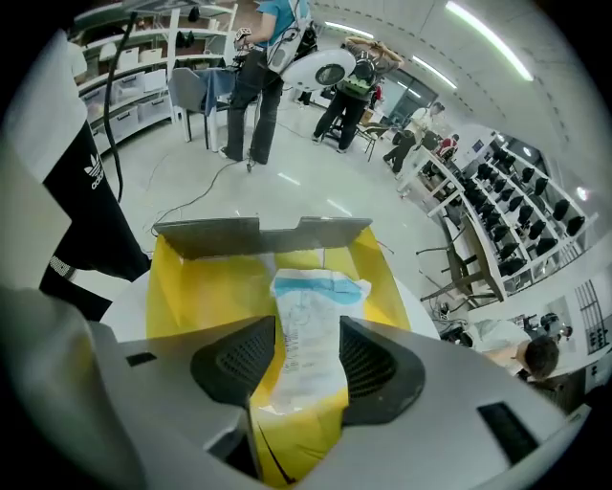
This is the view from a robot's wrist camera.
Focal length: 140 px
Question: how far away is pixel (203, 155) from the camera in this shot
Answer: 117.8 centimetres

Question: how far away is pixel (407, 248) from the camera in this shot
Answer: 135.8 centimetres

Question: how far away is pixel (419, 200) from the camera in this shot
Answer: 215.8 centimetres

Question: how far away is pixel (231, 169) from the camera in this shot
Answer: 119.0 centimetres

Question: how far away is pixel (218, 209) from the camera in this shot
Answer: 95.6 centimetres

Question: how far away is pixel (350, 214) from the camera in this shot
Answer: 133.3 centimetres

